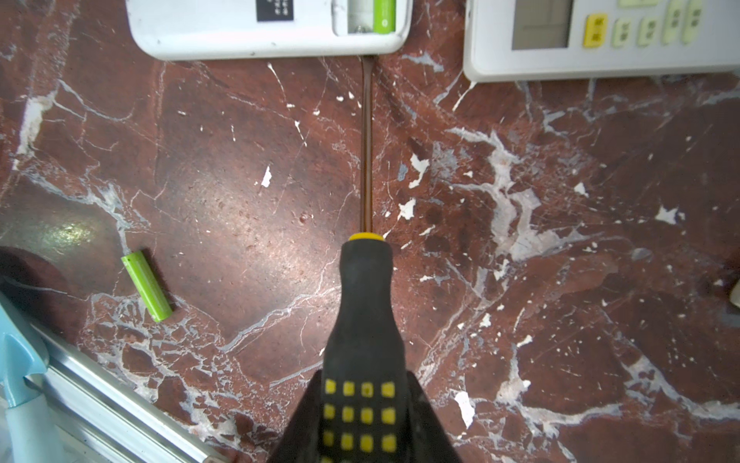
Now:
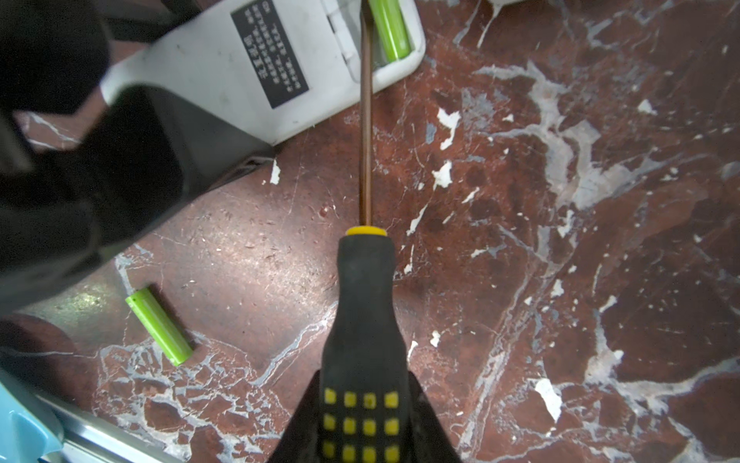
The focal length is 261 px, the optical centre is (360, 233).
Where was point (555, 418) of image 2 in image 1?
[467, 425]
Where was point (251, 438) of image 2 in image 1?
[211, 394]
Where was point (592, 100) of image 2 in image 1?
[539, 174]
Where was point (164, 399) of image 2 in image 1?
[141, 347]
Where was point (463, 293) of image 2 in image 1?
[408, 309]
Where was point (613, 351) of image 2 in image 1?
[522, 380]
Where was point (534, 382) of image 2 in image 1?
[455, 393]
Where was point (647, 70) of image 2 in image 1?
[586, 159]
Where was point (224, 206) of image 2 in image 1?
[219, 196]
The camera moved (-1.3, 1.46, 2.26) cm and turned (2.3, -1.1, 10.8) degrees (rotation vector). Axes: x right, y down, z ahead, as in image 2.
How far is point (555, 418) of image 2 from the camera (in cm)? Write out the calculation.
Match in image 1: (467, 425)
Lens distortion: small, but non-square pixels can throw off triangulation
Depth by eye: about 14.9 cm
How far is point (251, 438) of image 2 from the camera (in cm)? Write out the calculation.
Match in image 1: (211, 394)
Lens distortion: small, but non-square pixels can throw off triangulation
Depth by eye: about 16.0 cm
